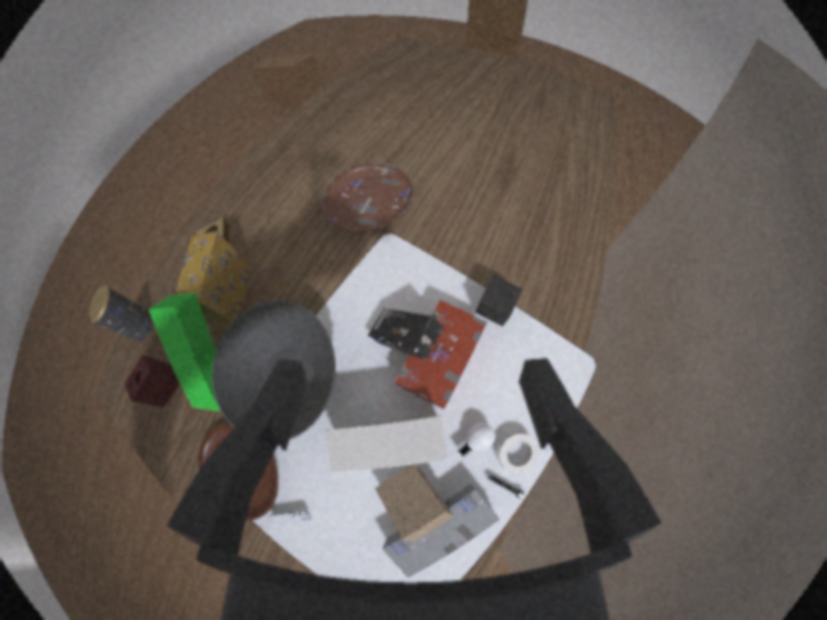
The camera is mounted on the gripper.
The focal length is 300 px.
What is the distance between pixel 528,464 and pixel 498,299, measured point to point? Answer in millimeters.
204
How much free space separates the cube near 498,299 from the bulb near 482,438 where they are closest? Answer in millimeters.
128
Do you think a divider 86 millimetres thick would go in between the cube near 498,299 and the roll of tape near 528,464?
Yep.
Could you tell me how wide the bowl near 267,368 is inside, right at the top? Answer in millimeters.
167
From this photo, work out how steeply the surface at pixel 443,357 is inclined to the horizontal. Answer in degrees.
0
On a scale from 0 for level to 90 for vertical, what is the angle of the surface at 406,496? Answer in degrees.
35
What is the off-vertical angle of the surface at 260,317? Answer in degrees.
34
